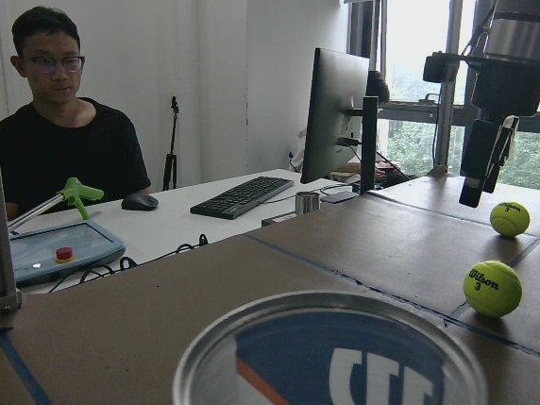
What is the depth value of the ball at [492, 286] in centimeters? Roughly is fine. Say it as you would aloud.
Answer: fifty-two centimetres
4 centimetres: is the ball at [492, 286] wider than that? True or false?
Answer: true
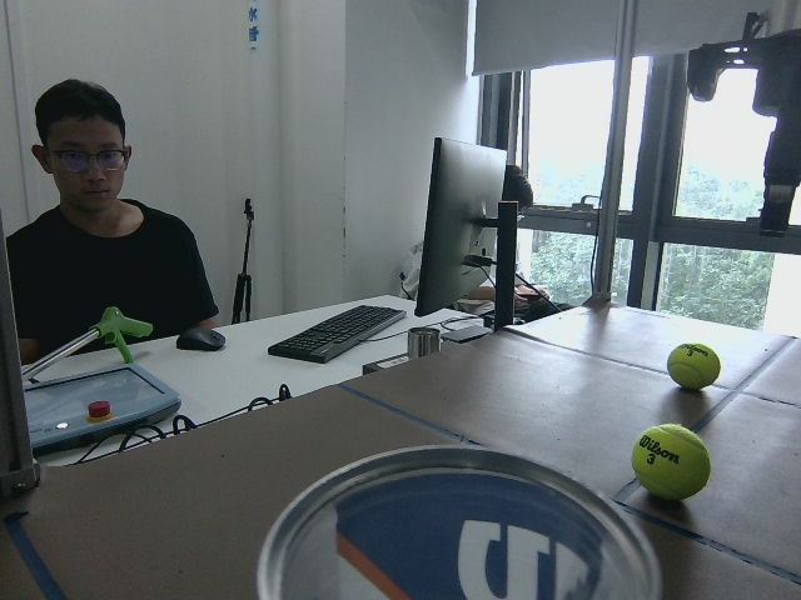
What is the depth value of the ball at [671, 463] in centimeters? Roughly is fine. Say it as you would aloud.
Answer: fifty-two centimetres
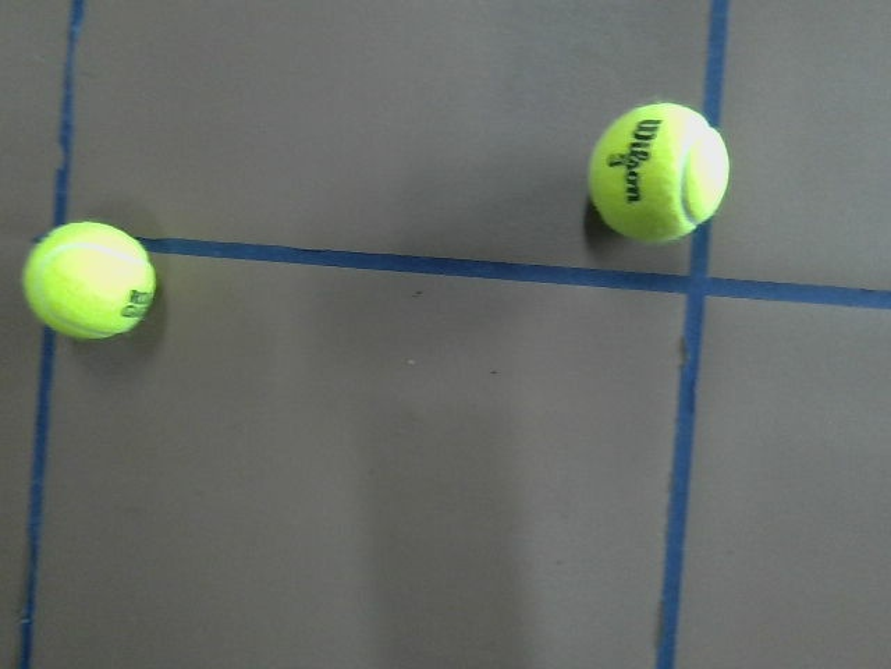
What is the depth value of the ball at [660, 163] in centimeters? Roughly is fine. Say it as you would aloud.
Answer: thirty centimetres
